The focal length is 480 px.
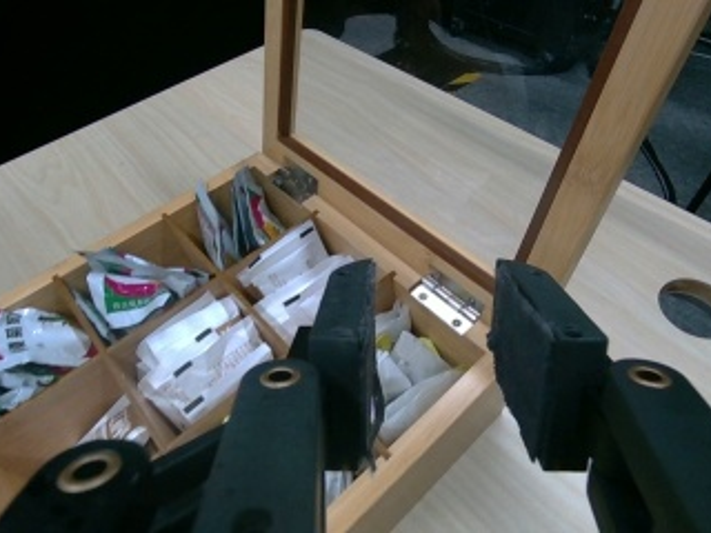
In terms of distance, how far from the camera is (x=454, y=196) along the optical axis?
247mm

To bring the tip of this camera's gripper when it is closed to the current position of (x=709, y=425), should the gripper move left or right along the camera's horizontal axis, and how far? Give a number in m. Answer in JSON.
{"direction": "right", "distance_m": 0.023}

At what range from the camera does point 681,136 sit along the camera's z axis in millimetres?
1345

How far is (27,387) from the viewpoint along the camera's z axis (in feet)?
0.844

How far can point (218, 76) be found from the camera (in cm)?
57.0

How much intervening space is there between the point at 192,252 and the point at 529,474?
234 mm

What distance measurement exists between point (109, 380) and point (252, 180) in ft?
0.502

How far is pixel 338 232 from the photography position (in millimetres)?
292

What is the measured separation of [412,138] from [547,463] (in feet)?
0.681

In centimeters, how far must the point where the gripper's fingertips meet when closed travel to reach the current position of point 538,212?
11.2

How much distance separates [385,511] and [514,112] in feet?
0.617

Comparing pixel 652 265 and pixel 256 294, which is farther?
pixel 652 265

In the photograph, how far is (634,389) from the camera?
2.32 inches

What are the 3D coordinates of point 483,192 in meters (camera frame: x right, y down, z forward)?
(0.063, -0.036, 0.232)

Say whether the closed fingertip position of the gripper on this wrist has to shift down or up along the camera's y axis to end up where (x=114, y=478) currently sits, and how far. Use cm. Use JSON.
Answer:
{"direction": "down", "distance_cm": 1.9}

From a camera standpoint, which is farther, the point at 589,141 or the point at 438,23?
the point at 438,23

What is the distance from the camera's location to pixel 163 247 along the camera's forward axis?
325mm

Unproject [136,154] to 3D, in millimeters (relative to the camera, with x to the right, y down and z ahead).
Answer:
(-213, -110, 489)

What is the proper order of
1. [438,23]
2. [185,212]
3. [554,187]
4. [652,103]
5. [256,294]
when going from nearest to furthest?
[652,103] < [554,187] < [438,23] < [256,294] < [185,212]

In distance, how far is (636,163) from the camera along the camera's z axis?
129.3 cm

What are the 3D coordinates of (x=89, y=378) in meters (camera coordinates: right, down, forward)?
(-0.136, 0.058, 0.258)

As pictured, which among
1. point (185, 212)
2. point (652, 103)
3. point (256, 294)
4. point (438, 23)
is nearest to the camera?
point (652, 103)

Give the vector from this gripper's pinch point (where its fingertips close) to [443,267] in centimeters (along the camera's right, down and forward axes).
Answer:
(2.9, -0.6, 14.3)

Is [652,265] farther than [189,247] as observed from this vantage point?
Yes

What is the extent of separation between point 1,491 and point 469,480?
23.1cm

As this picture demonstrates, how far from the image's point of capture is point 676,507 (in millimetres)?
43

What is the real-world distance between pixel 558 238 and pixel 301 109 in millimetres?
187
